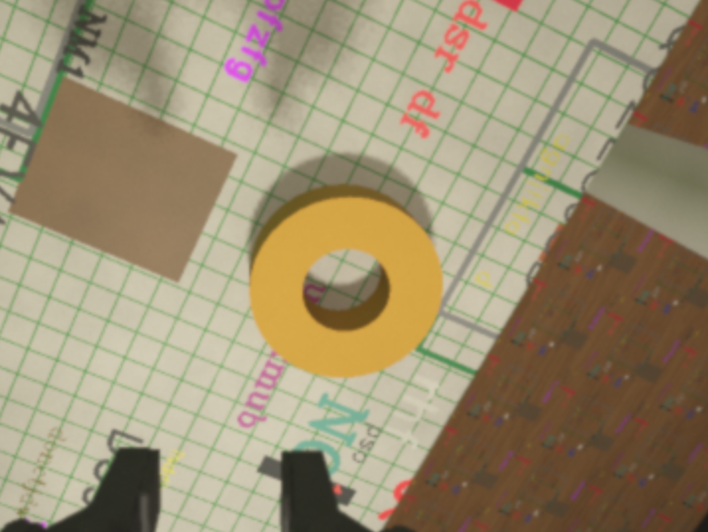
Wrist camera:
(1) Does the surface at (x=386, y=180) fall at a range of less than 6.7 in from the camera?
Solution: no
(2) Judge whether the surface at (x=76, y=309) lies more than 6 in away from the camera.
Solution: yes
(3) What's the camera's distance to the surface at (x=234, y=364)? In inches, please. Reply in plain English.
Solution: 11.2 in.
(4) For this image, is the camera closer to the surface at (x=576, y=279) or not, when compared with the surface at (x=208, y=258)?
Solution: no
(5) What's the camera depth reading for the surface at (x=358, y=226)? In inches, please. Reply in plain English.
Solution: The depth is 9.9 in.
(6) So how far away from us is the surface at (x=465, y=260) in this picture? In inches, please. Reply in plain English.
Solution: I'd say 11.2 in.
